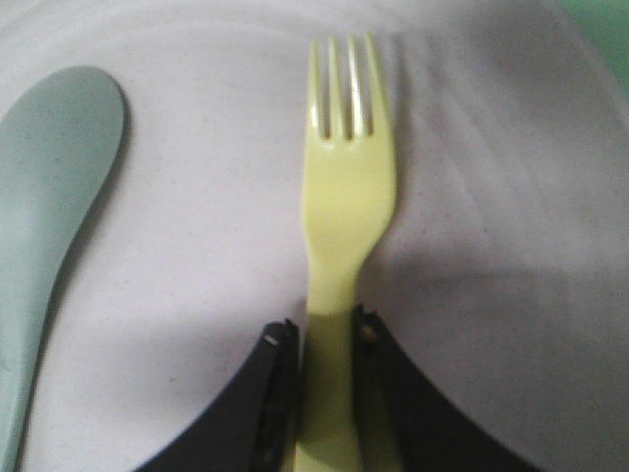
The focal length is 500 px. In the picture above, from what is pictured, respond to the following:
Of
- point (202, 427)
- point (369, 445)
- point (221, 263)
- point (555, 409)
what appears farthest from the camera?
point (221, 263)

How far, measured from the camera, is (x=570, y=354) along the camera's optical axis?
118 millimetres

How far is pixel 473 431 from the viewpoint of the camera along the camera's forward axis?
72 millimetres

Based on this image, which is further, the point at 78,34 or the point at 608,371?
the point at 78,34

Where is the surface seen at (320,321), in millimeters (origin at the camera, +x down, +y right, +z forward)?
(19, 1, 114)

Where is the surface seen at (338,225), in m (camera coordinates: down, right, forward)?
(-0.002, 0.006, 0.121)

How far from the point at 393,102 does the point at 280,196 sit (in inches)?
1.56

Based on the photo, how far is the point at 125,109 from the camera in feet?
0.477

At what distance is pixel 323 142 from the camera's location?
0.126m

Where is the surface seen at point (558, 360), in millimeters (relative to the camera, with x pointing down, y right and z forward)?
(29, 57, 120)

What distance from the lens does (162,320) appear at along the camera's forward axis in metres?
0.142

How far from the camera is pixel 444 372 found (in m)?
0.130

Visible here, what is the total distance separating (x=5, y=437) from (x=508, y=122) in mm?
159

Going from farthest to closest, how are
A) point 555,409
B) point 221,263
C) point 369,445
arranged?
point 221,263
point 555,409
point 369,445

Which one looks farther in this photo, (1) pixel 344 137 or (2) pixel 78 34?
(2) pixel 78 34

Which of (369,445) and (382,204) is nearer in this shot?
(369,445)

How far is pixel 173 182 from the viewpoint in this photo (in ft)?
0.470

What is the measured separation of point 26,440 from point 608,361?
0.503 ft

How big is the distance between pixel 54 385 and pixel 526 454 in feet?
0.414

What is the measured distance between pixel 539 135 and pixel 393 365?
0.071 m

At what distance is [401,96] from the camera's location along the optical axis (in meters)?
0.133

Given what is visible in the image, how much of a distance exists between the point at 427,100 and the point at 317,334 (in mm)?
67

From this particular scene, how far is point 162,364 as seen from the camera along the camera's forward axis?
142 mm
